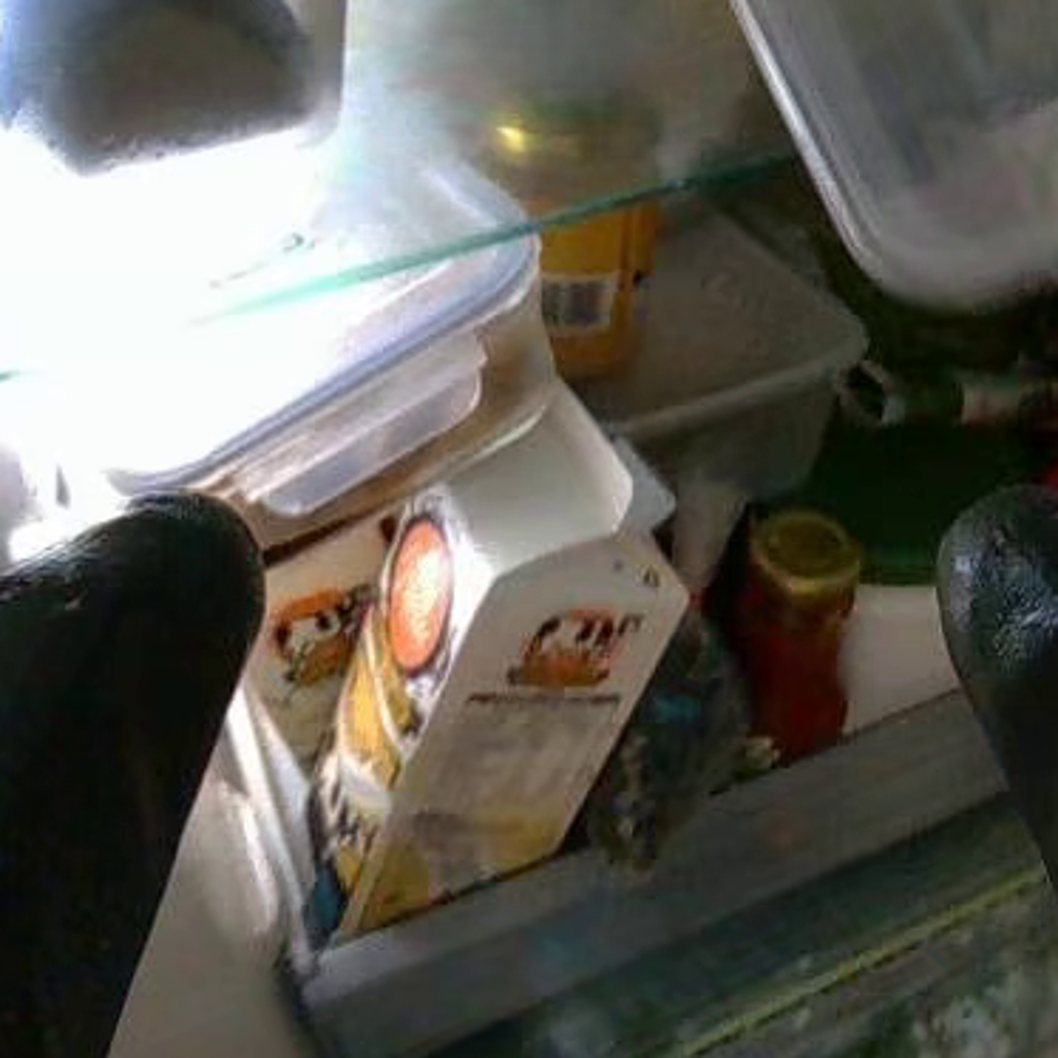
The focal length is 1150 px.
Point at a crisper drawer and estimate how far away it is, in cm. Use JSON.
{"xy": [390, 994], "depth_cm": 38.7}
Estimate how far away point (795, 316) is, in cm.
40.5
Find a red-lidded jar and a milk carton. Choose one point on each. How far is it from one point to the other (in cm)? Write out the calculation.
Red-lidded jar: at (798, 582), depth ~ 37.6 cm
Milk carton: at (523, 616), depth ~ 31.9 cm
Offset across the image ~ 9.0 cm
Depth offset = 37.6 - 31.9 = 5.7 cm
Straight-line distance = sqrt(offset across the image**2 + depth offset**2) = sqrt(9.0**2 + 5.7**2) = 10.7 cm
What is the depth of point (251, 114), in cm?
25.1
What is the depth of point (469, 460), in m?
0.330
